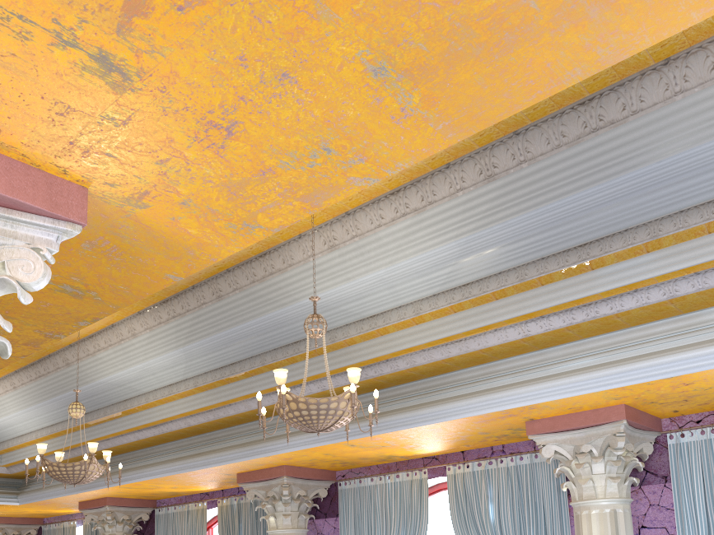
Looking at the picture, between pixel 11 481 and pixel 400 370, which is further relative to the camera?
pixel 11 481

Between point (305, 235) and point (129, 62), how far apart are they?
4.74 metres

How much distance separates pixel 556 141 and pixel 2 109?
404 centimetres

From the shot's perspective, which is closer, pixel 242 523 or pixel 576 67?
pixel 576 67

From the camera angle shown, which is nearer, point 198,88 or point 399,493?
point 198,88

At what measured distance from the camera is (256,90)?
7.90 feet

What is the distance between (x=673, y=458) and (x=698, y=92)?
12.6 feet

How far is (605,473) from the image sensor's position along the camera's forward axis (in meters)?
6.82

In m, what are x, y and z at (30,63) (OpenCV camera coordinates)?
(-0.94, -0.56, 2.27)

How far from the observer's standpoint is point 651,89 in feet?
16.8

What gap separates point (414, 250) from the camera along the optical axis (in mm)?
6409

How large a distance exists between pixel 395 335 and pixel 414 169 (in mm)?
1716

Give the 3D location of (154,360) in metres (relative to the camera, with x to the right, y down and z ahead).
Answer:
(-2.54, 1.14, 8.86)

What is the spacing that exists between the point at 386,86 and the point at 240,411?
6994 millimetres

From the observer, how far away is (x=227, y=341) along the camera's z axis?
8253 mm

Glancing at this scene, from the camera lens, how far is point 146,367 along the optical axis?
360 inches

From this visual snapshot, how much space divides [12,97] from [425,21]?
4.19 feet

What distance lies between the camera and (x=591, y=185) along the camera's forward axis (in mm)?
5473

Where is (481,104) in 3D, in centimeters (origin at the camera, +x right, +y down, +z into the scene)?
(40, -51, 251)

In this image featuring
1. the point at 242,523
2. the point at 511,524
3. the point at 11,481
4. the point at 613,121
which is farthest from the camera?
the point at 11,481

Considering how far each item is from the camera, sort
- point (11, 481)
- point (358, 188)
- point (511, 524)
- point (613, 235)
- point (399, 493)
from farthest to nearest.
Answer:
point (11, 481) → point (399, 493) → point (511, 524) → point (613, 235) → point (358, 188)

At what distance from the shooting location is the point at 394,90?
2.43 meters

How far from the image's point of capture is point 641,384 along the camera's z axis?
237 inches
